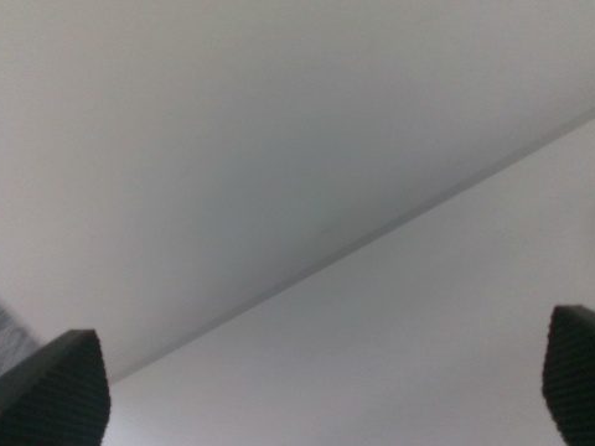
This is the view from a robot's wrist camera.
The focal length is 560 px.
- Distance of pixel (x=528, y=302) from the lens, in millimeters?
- 434 millimeters
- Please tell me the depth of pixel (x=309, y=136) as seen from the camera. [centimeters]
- 58.3 centimeters
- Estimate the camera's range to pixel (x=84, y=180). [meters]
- 0.547 meters
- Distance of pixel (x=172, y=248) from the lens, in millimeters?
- 603 millimeters
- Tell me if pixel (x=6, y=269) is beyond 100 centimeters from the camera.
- nope
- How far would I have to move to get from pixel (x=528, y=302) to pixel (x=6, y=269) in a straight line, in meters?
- 0.489 meters
